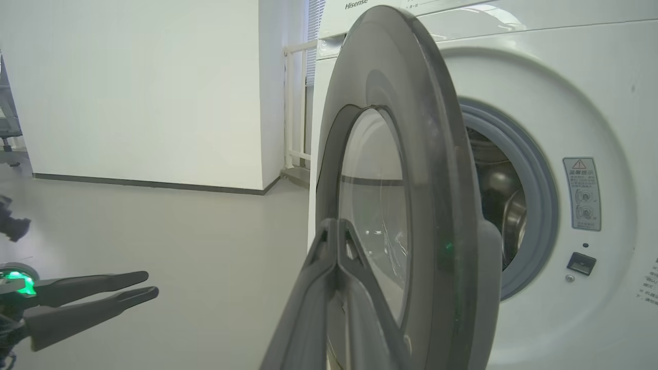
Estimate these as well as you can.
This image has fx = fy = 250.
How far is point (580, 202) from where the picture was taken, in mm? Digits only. 243
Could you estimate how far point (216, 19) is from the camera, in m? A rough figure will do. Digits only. 1.38
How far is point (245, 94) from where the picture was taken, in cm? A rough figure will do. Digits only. 146
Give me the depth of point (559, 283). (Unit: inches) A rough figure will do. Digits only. 10
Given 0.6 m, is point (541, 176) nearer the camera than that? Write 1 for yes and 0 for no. 1
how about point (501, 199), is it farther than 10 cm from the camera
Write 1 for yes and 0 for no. 1
